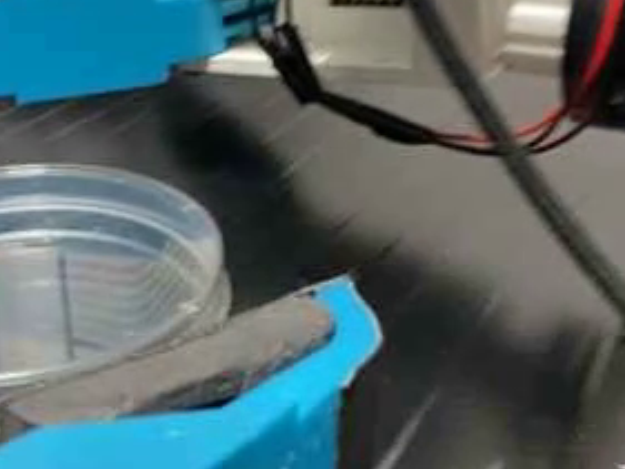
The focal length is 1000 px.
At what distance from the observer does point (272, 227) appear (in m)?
0.286

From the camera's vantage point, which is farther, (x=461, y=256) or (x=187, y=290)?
(x=461, y=256)

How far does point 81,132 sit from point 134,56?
73 millimetres

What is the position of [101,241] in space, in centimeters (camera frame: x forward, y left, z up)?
(23.7, 5.1, -0.2)

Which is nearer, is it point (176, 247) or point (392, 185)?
point (176, 247)

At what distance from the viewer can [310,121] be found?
36.5 cm

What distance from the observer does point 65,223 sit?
243 mm

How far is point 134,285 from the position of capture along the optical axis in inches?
8.68

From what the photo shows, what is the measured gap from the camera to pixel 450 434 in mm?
208

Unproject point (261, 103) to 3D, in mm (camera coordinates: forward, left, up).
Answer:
(377, 19, 50)

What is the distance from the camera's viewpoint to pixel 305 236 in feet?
0.923

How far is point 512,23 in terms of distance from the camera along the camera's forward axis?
0.832ft

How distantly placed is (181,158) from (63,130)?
4.8 cm

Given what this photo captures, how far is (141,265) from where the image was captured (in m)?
0.228

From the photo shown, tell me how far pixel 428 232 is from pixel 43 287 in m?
0.118

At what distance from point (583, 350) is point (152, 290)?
10.1cm

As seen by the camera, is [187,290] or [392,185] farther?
[392,185]

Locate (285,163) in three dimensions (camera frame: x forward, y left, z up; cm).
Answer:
(32.9, 0.9, 2.3)

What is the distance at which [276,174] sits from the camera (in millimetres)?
321

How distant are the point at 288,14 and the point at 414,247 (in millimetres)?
73

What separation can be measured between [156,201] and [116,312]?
0.044 metres
